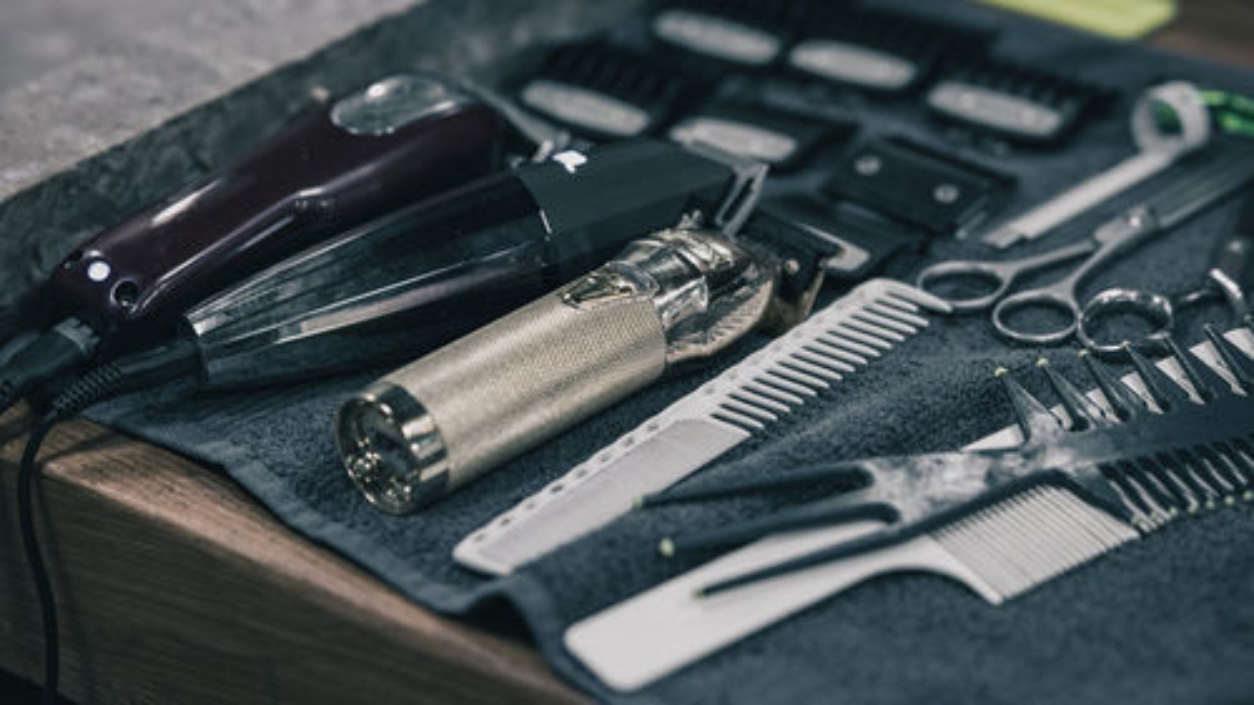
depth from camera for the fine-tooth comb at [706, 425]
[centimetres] about 70.9 centimetres
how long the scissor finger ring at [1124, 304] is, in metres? about 0.032 metres
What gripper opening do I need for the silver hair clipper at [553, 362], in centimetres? about 3.7 centimetres
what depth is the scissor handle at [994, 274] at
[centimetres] about 78.5 centimetres
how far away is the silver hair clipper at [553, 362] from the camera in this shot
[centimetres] about 69.4 centimetres
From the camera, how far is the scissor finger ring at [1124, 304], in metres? about 0.767 metres
